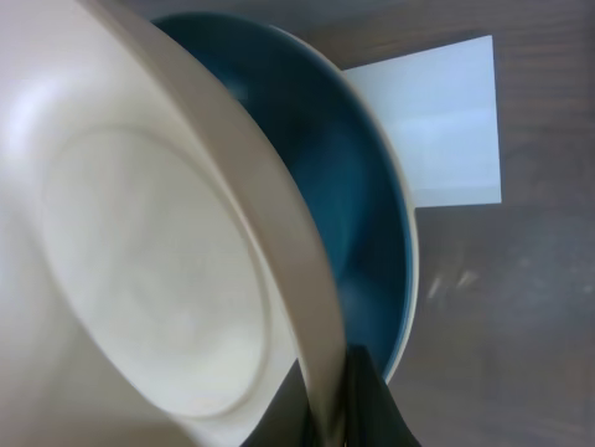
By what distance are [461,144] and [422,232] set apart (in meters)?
0.05

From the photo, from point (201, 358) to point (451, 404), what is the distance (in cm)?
14.1

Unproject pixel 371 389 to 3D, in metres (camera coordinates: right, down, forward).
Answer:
(0.013, 0.030, 0.072)

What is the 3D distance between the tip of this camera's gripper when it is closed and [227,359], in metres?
0.04

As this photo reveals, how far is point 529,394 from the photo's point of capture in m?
0.18

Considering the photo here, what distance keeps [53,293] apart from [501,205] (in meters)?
0.19

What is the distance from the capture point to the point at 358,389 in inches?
2.87

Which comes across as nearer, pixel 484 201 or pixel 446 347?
pixel 484 201

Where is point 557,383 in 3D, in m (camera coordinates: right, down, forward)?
(0.119, 0.073, 0.176)

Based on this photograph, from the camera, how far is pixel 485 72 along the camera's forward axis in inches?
6.70

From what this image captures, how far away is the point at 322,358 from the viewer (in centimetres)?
7.9

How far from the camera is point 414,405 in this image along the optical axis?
21.6cm

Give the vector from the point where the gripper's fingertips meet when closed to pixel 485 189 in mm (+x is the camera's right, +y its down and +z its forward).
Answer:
(80, -50, 83)

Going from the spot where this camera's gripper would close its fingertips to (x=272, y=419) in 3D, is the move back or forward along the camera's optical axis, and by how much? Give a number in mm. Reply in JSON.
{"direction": "back", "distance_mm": 29}

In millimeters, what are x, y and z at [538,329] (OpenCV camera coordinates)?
(110, 49, 176)

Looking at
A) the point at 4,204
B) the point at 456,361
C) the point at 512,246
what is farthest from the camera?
the point at 456,361

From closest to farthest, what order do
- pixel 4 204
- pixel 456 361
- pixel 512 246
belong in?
1. pixel 4 204
2. pixel 512 246
3. pixel 456 361

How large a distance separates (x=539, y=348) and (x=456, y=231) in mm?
65

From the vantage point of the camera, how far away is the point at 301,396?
72 mm

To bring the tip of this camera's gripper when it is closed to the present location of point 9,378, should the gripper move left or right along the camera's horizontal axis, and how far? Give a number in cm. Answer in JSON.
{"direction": "left", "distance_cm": 11.8}

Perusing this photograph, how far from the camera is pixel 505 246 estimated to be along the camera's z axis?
178 millimetres

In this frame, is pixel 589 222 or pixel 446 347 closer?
pixel 589 222

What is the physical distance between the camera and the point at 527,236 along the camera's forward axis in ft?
0.56

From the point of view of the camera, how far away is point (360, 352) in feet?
0.28

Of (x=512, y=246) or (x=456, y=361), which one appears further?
(x=456, y=361)

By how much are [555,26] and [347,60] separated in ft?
0.30

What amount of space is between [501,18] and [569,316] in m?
0.13
